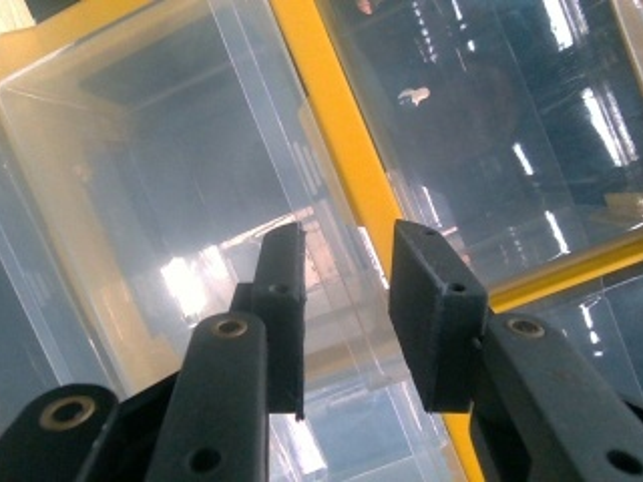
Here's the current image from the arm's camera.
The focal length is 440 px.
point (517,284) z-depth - 13.1 centimetres
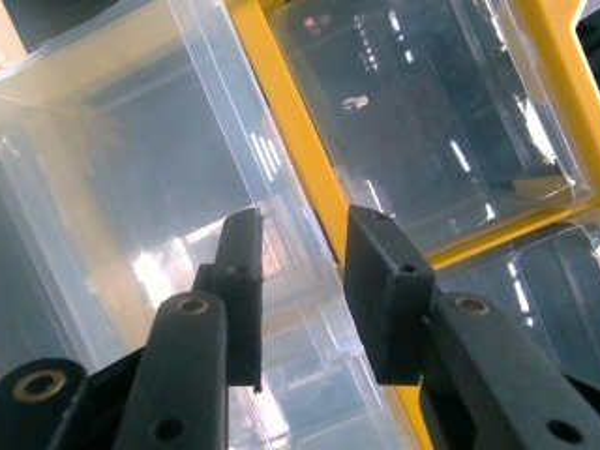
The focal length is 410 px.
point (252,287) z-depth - 7.5 centimetres
